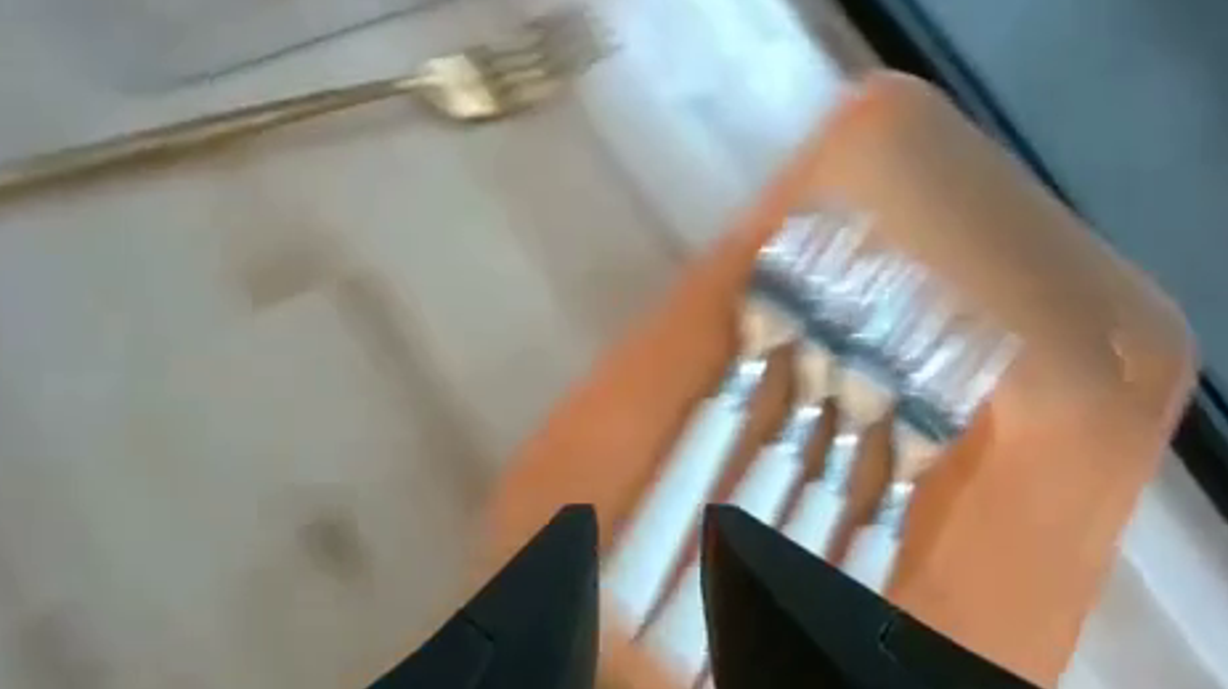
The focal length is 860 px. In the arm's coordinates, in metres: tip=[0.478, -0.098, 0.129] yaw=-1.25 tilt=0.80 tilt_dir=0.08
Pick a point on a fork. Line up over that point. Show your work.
Fork: at (476, 86)
Where the gripper would land: (509, 666)
Gap right in the image ~ -0.020 m
Gap up in the image ~ 0.181 m
Image right, in the arm's axes = (cos(yaw), sin(yaw)) = (cos(-1.25), sin(-1.25)) = (0.315, -0.949)
Image up, in the arm's axes = (-sin(yaw), cos(yaw)) = (0.949, 0.315)
Move = gap right * image right + gap up * image up = -0.020 * (0.315, -0.949) + 0.181 * (0.949, 0.315) = (0.165, 0.076) m
Target = tip + move = (0.478, -0.098) + (0.165, 0.076) = (0.643, -0.022) m
Length of the move = sqrt(0.165**2 + 0.076**2) = 0.182 m
Lined up already (within 0.02 m)? 0.182 >= 0.02, so no
